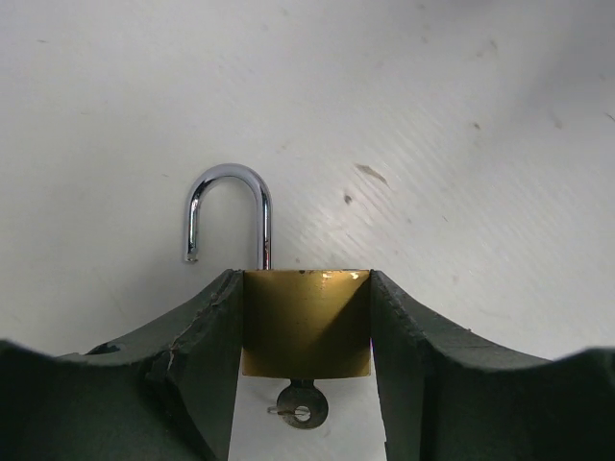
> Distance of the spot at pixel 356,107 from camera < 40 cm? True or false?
True.
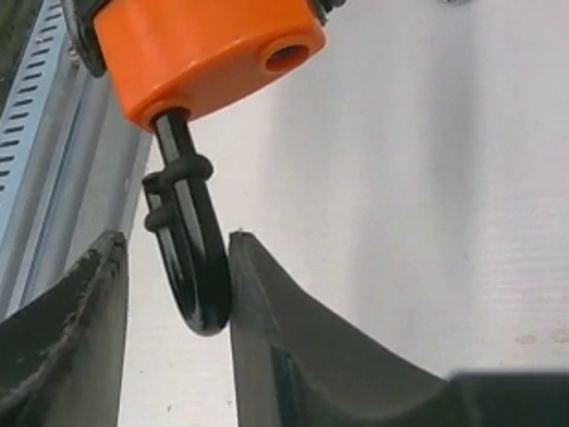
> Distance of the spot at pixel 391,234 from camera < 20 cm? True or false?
False.
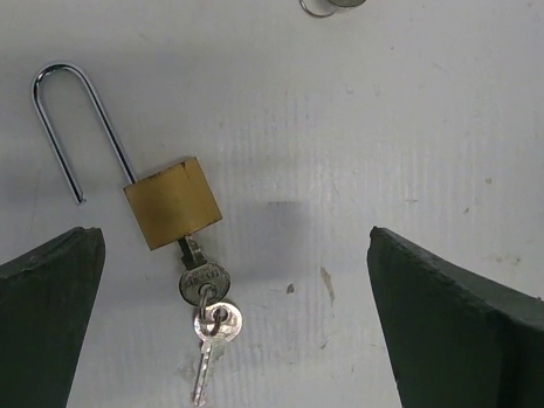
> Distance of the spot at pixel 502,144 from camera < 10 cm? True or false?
False.
